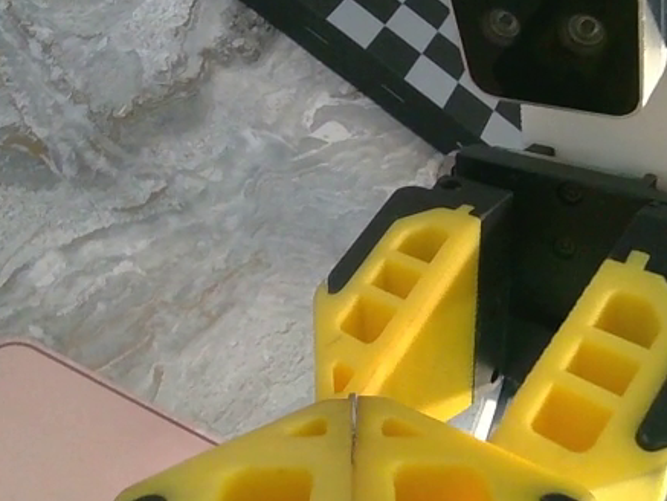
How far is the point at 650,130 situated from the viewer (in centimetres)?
15.0

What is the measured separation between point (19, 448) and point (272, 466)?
20.7 cm

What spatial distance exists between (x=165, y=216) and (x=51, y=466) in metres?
0.187

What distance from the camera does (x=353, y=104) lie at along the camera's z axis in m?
0.498

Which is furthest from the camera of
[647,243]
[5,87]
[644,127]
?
[5,87]

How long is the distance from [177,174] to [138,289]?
0.087m

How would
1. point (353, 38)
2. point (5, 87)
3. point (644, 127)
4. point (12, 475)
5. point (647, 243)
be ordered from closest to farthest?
point (647, 243)
point (644, 127)
point (12, 475)
point (5, 87)
point (353, 38)

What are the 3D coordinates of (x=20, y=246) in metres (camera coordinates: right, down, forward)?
(-0.182, -0.002, 0.347)

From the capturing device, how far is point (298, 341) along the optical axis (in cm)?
39.6

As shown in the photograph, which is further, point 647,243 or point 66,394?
point 66,394

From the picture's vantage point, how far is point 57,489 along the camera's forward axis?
23.7 cm

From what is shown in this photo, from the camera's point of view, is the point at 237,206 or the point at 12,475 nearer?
the point at 12,475

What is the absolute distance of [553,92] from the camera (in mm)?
134

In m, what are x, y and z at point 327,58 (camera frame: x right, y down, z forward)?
(-0.005, -0.160, 0.489)

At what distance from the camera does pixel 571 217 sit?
14.8 centimetres

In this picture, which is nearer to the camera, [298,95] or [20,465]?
[20,465]

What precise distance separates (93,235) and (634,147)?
311 millimetres

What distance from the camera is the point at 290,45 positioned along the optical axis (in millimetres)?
495

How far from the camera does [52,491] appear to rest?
23.6cm

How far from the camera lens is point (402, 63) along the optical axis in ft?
1.584

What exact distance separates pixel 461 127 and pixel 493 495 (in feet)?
1.467

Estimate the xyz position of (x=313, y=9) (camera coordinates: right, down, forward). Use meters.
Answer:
(-0.016, -0.192, 0.465)

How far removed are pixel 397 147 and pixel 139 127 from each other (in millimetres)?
209
